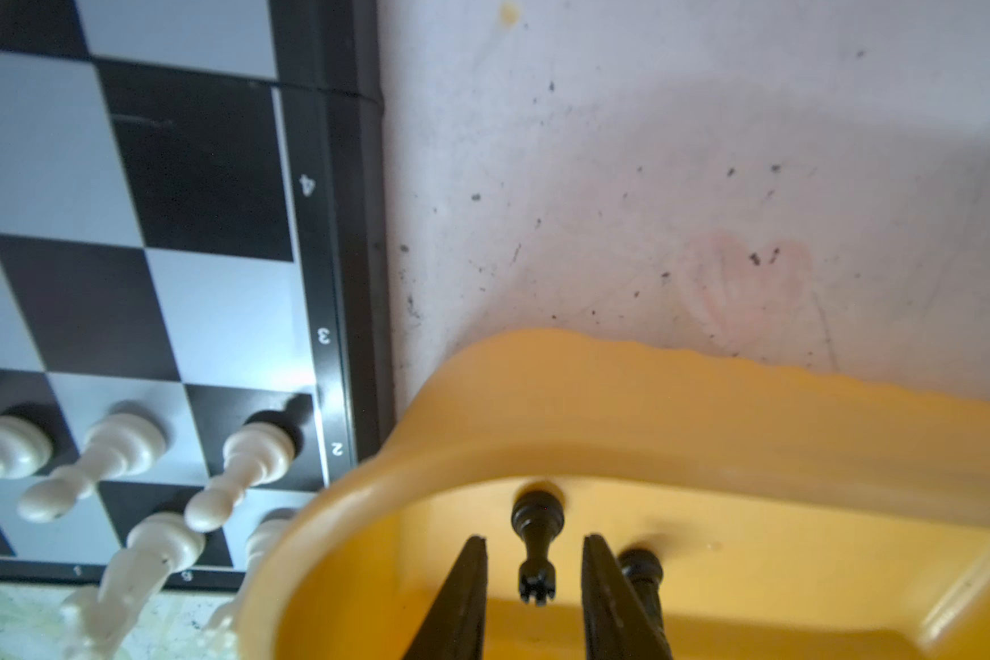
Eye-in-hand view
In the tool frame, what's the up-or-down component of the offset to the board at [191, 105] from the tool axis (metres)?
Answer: 0.092 m up
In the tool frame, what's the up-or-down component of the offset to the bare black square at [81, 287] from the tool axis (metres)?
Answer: 0.059 m up
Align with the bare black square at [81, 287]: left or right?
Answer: Left
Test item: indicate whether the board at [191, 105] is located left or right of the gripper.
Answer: Left
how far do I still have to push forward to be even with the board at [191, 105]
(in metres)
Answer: 0.024 m
